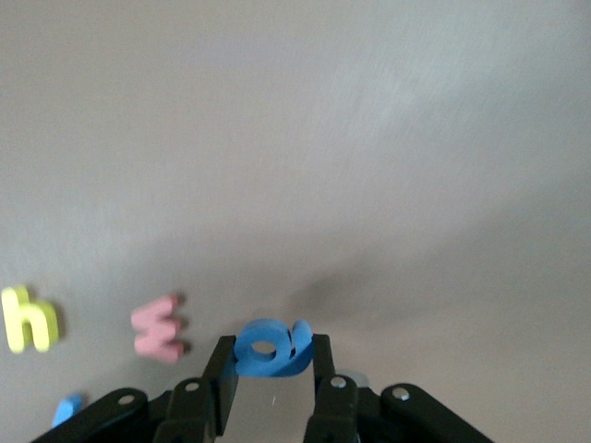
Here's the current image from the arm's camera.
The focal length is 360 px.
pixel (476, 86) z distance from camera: 18.1 centimeters.
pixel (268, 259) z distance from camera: 19.3 centimeters.
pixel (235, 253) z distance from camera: 19.4 centimeters.
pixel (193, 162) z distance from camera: 19.0 centimeters.
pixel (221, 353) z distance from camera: 14.1 centimeters.
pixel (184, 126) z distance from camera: 18.9 centimeters.
